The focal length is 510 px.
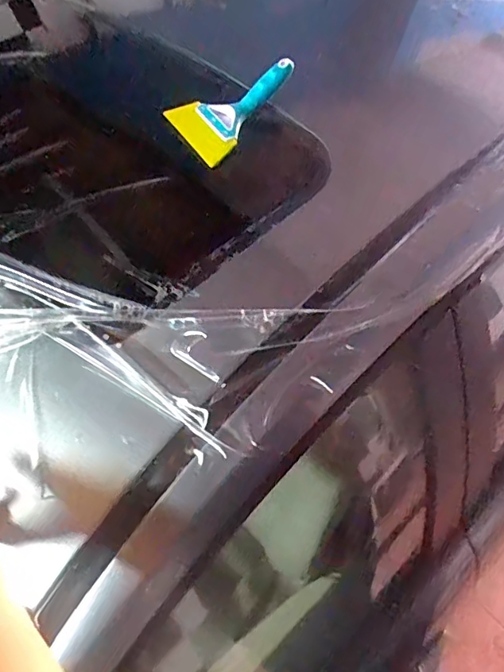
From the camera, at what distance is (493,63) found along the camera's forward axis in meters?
1.448

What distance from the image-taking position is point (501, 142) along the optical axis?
67.7cm

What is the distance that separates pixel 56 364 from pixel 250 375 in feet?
0.663

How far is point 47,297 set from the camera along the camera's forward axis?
0.571 metres

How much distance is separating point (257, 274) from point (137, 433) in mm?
847

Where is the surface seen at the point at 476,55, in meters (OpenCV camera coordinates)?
(0.650, -0.813, 1.465)

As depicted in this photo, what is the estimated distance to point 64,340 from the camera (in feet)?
1.658

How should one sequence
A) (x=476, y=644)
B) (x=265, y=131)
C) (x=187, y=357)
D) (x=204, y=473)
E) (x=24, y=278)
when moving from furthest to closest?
(x=476, y=644), (x=265, y=131), (x=24, y=278), (x=187, y=357), (x=204, y=473)

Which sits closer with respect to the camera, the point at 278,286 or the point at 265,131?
the point at 265,131

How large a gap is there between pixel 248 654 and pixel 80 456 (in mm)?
766

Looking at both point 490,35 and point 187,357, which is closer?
point 187,357

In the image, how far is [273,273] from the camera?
130.0 centimetres

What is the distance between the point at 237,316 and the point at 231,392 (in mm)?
84

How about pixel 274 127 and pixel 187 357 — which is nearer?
pixel 187 357

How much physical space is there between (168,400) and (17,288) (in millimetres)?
231

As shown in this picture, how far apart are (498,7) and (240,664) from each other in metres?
1.550

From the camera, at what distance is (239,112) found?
2.250 feet

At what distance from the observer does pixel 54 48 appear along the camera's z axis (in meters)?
0.823

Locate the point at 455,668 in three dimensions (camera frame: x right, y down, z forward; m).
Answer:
(0.668, 1.094, 1.665)

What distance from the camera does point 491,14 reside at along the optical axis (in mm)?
1225

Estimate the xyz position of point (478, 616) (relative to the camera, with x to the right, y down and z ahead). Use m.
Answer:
(0.771, 0.955, 1.726)

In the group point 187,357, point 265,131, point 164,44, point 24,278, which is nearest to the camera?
point 187,357

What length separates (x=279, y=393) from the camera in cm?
50.9
